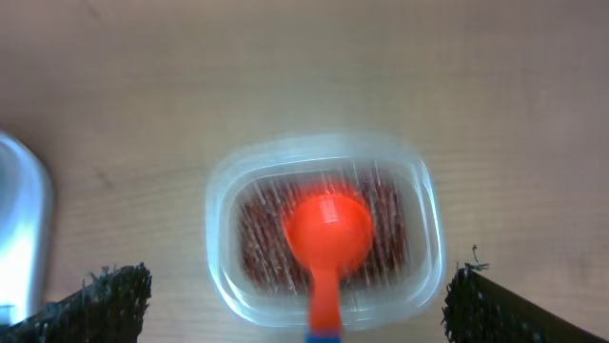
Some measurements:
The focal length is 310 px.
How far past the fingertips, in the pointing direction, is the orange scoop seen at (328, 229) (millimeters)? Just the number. 113
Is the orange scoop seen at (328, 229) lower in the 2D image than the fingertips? no
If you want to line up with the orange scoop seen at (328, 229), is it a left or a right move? right
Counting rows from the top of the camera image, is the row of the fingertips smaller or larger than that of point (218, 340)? smaller
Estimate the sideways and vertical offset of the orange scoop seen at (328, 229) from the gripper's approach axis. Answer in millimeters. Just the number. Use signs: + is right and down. (19, 60)
